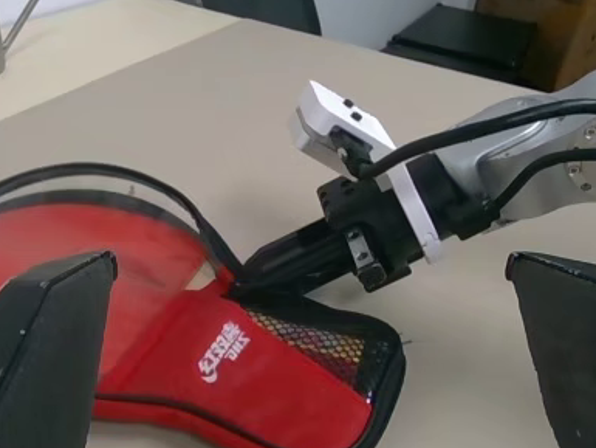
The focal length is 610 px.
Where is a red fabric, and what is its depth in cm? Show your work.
Position in the image: (273, 394)
Opposite edges: (145, 336), (368, 406)
Span in pixels = √((368 − 145)² + (406 − 336)²) = 234 px
True span ≈ 11.3 cm
Depth = focal length × true span ÷ span in pixels = 610 × 11.3 ÷ 234 = 29.5 cm
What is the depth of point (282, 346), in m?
0.30
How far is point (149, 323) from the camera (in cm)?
31.5
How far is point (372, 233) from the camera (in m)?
0.32
